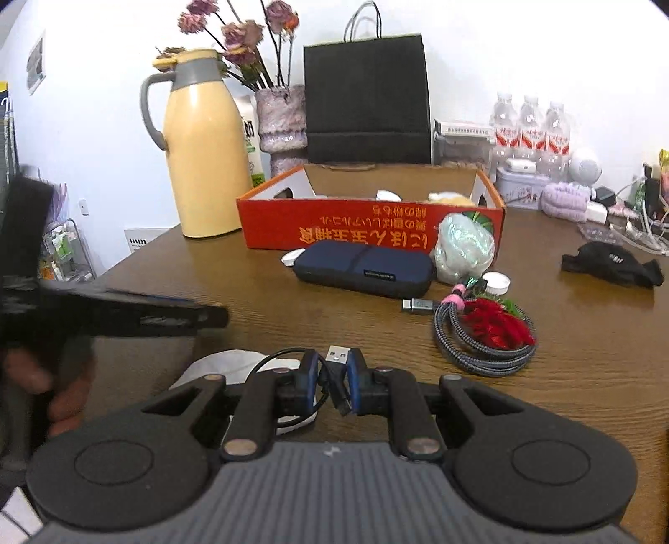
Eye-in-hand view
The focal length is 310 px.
### The black paper bag at pixel (368, 100) — depth?
0.527 m

### Give me the range from the camera to the navy pouch at pixel (363, 268).
0.294 m

### Which is more close to camera, the yellow thermos jug at pixel (205, 146) or the open red cardboard box at pixel (368, 228)?
the open red cardboard box

### Estimate how far the black paper bag at pixel (368, 100) lies from the navy pouch at pixel (363, 268) in the physical scene.
0.411 m

